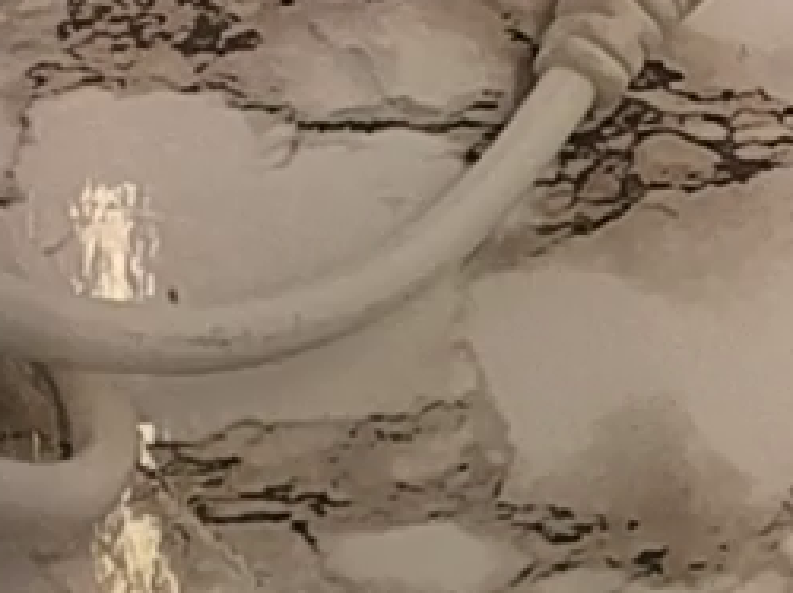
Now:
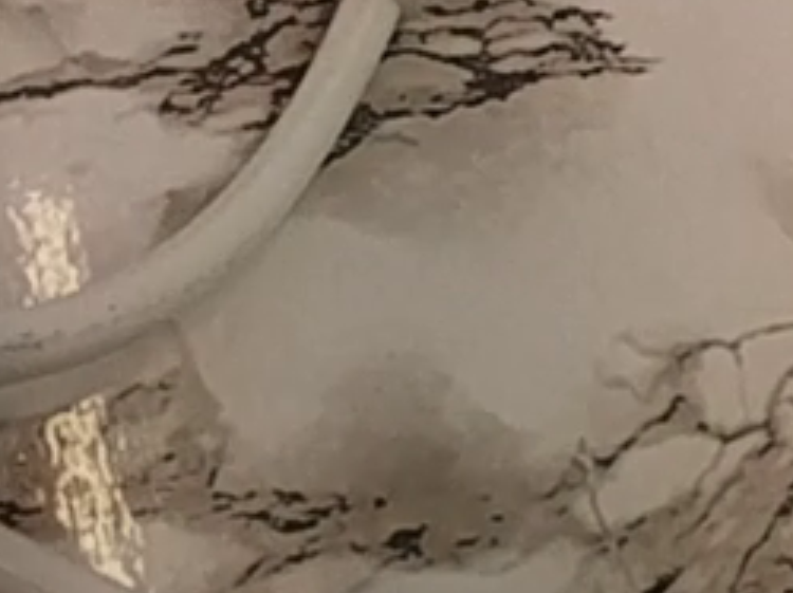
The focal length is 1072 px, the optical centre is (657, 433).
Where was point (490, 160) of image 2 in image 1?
[732, 235]
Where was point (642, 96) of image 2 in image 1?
out of view
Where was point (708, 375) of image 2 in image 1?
out of view
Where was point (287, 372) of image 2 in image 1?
[564, 404]
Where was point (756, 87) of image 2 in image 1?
out of view
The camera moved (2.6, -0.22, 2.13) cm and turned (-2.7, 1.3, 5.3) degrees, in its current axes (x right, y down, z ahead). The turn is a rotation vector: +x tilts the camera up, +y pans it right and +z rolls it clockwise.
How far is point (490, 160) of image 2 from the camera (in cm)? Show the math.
Same point in image 1: (732, 235)
Lens distortion: too large to triangulate
Estimated depth ≈ 13.4 cm
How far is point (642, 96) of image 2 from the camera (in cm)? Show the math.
Same point in image 1: out of view, so can't triangulate
Estimated depth ≈ 15.0 cm
